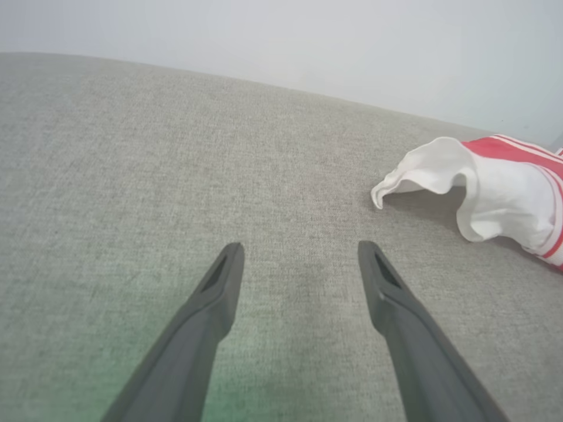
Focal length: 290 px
1. Tell me the distance between the spot at pixel 231,106 and the spot at pixel 17,116. In inches, please.
5.7 inches
2. Is the spot at pixel 17,116 less than 3 inches from the camera?
no
3. Between the spot at pixel 63,26 and the spot at pixel 175,203, how far is it, in inches?
16.8 inches
4. Based on this photo, what's the distance between the spot at pixel 410,367 and the spot at pixel 406,91, in inches?
21.1 inches
5. Tell me the distance between the camera and the spot at pixel 412,217. In inches, please.
7.0 inches
6. camera to the spot at pixel 406,91 distance pls
In inches, please.
19.5 inches
7. How far away from the viewer does the spot at pixel 231,106 sit, in inches?
9.6 inches
8. Work out how far the spot at pixel 175,203 is from the camera's viewpoint. In inches, please.
6.3 inches
